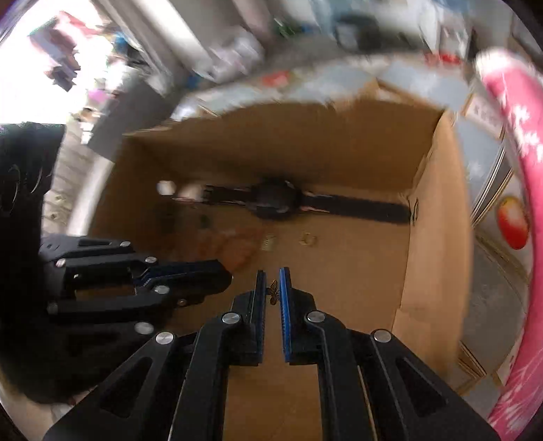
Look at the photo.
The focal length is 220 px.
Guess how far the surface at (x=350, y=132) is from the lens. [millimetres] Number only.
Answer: 158
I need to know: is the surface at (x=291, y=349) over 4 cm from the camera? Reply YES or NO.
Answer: YES
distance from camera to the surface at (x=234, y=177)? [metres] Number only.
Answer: 0.269
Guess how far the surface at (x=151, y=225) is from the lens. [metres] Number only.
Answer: 0.259
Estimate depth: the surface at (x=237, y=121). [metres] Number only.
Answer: 0.176
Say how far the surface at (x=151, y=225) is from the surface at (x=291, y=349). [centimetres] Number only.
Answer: 25.6
